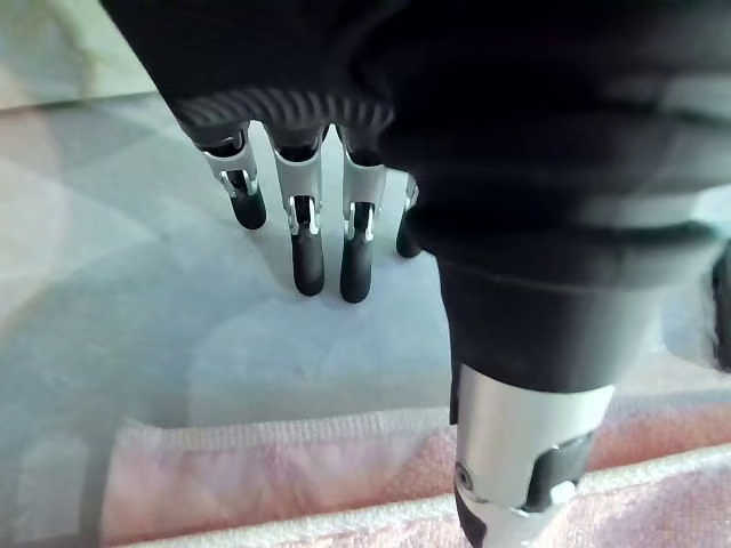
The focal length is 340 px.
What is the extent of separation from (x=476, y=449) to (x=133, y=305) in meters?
0.14

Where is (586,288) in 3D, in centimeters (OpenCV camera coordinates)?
(3.3, 0.0, 5.3)

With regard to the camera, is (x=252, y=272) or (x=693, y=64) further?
(x=252, y=272)

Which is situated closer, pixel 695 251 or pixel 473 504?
pixel 695 251

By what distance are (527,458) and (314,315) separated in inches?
3.98

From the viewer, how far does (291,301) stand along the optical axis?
0.15 m

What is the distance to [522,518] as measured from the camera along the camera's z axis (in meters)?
0.08

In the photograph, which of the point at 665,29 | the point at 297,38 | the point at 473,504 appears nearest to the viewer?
the point at 665,29

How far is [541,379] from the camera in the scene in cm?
6.3

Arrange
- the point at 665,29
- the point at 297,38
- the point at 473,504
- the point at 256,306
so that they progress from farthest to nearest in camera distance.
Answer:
1. the point at 256,306
2. the point at 473,504
3. the point at 297,38
4. the point at 665,29

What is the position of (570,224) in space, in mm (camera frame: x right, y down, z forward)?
(29, -9, 51)

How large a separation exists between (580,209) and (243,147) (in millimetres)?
116

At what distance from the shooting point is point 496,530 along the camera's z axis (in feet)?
0.27

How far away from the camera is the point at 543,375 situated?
0.06m

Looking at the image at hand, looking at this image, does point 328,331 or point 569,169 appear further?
point 328,331

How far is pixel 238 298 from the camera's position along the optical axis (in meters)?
0.15

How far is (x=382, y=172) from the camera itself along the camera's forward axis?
0.13 metres

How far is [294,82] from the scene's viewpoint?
0.230 ft

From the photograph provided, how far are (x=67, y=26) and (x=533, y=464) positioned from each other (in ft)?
0.69

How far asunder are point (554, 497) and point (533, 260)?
5.4 cm

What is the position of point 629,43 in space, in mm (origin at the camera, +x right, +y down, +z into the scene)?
(30, -28, 40)

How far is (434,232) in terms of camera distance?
2.40 inches
